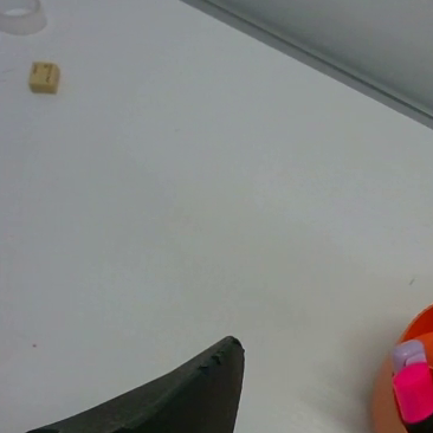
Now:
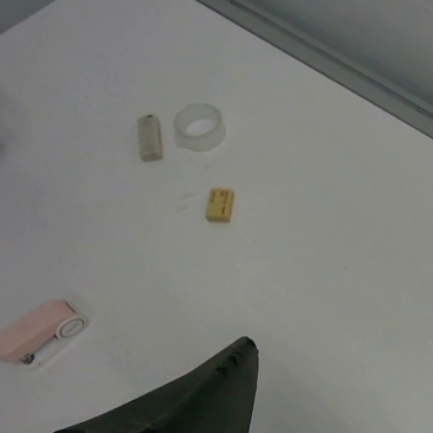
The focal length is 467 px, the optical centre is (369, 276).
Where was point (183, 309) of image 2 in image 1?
[7, 163]
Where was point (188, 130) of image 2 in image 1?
[3, 11]
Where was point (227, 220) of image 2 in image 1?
[53, 92]
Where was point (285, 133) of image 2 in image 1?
[112, 27]
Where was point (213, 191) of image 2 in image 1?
[35, 63]
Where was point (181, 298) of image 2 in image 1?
[4, 154]
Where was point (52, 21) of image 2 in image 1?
out of view
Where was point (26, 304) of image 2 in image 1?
out of view
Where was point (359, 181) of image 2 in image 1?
[186, 67]
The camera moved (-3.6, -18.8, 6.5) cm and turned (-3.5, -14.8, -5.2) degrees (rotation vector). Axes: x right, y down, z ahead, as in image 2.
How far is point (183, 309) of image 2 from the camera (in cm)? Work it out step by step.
Match in image 1: (7, 163)
Lens distortion: too large to triangulate
Depth ~ 42.5 cm
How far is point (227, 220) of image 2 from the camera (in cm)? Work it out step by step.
Match in image 1: (53, 92)
Lens distortion: too large to triangulate
Depth ~ 45.9 cm
